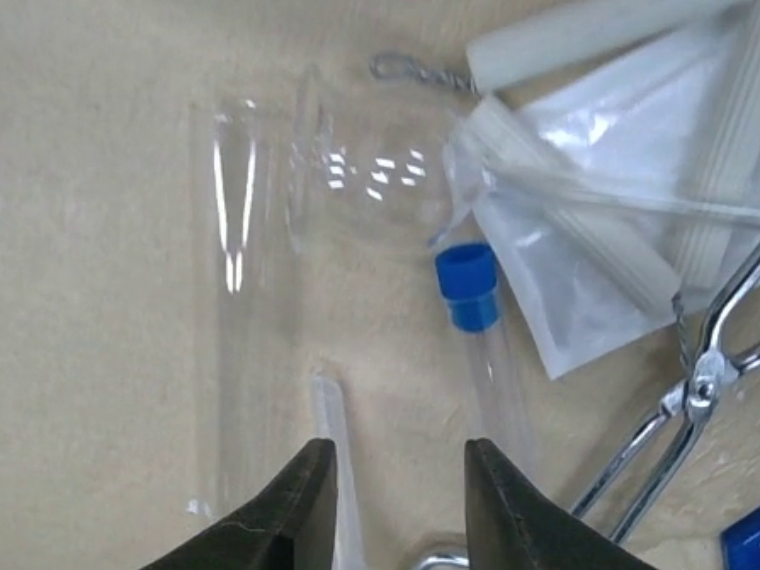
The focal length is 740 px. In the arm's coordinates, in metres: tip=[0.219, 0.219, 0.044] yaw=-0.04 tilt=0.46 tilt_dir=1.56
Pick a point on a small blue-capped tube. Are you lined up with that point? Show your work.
Small blue-capped tube: pixel (466, 271)
Spot straight below the gripper: (403, 380)
Gap right in the picture ≈ 0.014 m
Gap up in the picture ≈ 0.031 m
Picture right, in the arm's axes = (cos(yaw), sin(yaw)) = (cos(-0.04), sin(-0.04)) = (0.999, -0.040)
Picture up, in the arm's axes = (-sin(yaw), cos(yaw)) = (0.040, 0.999)
Move = gap right * picture right + gap up * picture up = 0.014 * (0.999, -0.040) + 0.031 * (0.040, 0.999) = (0.015, 0.030) m
Target = tip + move = (0.219, 0.219) + (0.015, 0.030) = (0.234, 0.249) m
Distance to move = sqrt(0.015^2 + 0.030^2) = 0.034 m
Lined up (within 0.02 m)? 0.034 >= 0.02, so no
